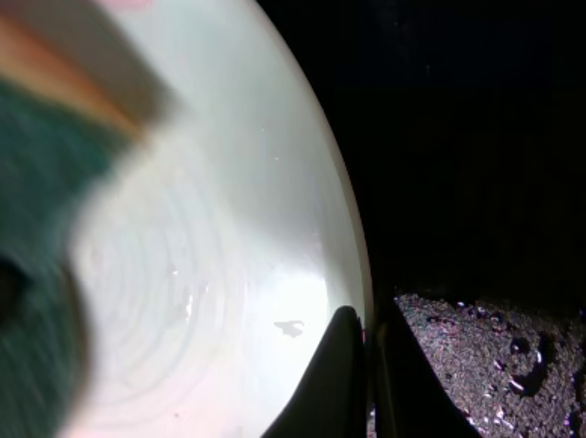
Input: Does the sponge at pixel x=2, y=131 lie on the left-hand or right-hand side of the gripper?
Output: left
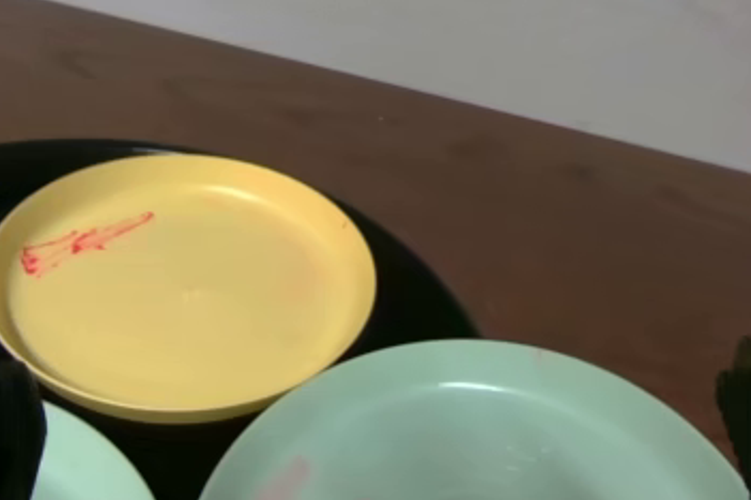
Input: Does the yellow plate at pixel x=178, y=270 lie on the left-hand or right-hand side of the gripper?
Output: left
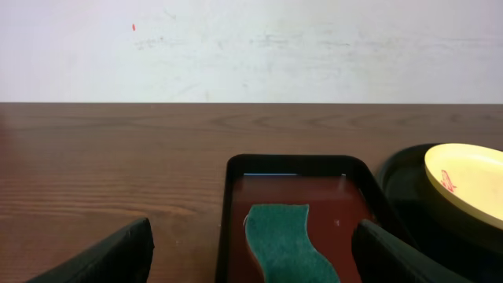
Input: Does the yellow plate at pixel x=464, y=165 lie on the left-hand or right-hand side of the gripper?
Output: right
